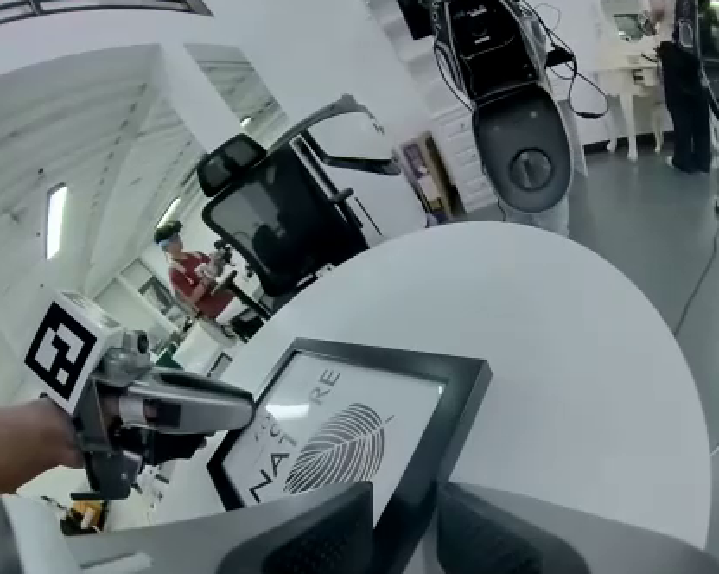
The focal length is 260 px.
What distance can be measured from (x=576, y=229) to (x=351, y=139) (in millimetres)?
1284

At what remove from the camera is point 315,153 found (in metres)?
1.298

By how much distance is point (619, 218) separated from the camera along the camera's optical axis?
1.046 metres

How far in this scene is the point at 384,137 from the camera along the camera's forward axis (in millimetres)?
1401

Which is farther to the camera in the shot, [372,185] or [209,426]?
[372,185]

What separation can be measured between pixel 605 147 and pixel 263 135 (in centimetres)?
419.4

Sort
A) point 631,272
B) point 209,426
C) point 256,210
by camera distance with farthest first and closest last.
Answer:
point 256,210
point 631,272
point 209,426

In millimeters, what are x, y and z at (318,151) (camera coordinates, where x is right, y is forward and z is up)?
(-210, 1293, 673)

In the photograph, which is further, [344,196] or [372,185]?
[372,185]

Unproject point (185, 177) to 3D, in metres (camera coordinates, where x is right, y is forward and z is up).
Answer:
(-2.875, 4.067, 1.901)

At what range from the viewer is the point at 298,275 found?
4.625 ft

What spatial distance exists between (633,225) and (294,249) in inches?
70.48

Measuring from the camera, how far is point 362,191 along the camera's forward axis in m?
1.355

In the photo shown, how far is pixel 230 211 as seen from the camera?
1.297m

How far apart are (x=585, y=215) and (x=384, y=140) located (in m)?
1.217

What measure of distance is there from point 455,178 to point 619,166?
1.311m

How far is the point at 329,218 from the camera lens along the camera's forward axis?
53.30 inches

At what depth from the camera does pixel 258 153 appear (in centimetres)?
123.5

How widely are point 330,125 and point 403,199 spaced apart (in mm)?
527

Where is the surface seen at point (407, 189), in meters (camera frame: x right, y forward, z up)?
(0.252, 1.461, 0.554)

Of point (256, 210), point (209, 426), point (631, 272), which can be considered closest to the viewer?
point (209, 426)

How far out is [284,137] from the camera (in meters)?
1.310
